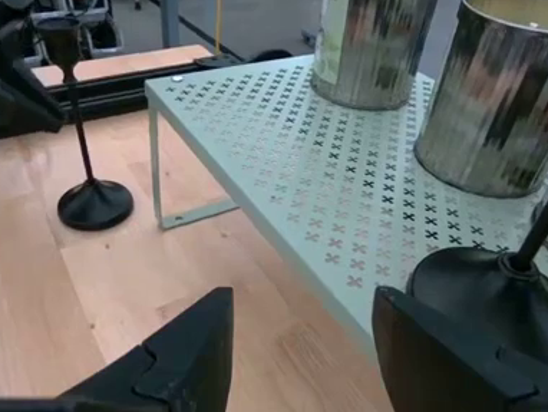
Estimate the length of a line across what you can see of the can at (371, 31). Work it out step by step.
Actual size ≈ 7.0 cm
Edge pixels: (320, 24), (423, 40)
Size in the image = √((423 − 320)² + (40 − 24)²) = 104 px
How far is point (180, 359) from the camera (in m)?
0.07
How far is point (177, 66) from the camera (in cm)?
65.0
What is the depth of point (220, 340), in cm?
8.7
